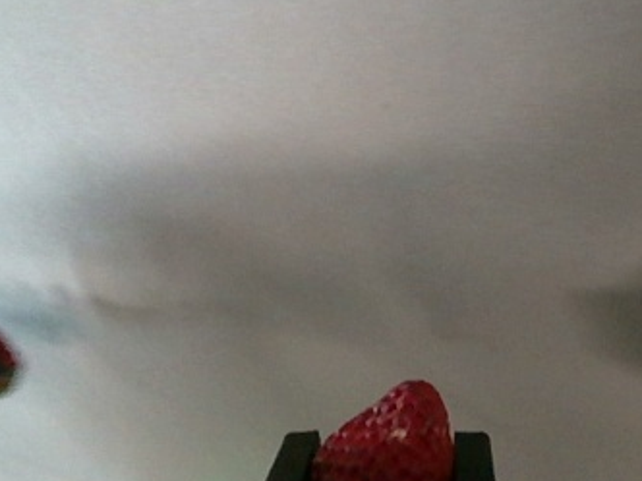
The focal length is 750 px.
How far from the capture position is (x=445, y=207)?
0.187 m

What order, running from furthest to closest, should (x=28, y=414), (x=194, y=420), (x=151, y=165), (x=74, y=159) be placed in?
(x=28, y=414) > (x=194, y=420) > (x=74, y=159) > (x=151, y=165)

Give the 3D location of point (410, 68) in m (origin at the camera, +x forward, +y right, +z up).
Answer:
(0.170, 0.021, 0.040)

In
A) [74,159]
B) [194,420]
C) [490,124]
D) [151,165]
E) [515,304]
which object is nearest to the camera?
[490,124]

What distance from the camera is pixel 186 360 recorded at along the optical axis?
0.323m

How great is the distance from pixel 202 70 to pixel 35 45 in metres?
0.080

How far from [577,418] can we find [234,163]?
0.405ft

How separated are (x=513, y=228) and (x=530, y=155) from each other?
22mm

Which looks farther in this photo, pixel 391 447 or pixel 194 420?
pixel 194 420

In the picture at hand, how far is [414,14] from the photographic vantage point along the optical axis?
0.161 meters

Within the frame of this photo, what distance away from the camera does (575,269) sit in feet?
0.563

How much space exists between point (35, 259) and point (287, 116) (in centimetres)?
20.1

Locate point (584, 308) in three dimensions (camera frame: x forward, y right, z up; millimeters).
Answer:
(176, 64, -17)

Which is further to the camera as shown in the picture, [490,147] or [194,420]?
[194,420]

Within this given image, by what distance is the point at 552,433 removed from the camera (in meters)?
0.208

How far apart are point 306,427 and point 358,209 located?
0.383 ft

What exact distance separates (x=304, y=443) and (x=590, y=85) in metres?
0.093

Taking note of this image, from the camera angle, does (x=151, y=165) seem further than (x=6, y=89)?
No

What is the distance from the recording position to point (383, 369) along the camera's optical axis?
24.1cm

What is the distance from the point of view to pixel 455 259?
0.194 meters

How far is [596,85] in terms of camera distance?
0.470 ft

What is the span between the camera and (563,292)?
178 millimetres

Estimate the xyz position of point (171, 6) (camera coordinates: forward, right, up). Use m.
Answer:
(0.211, -0.041, 0.065)
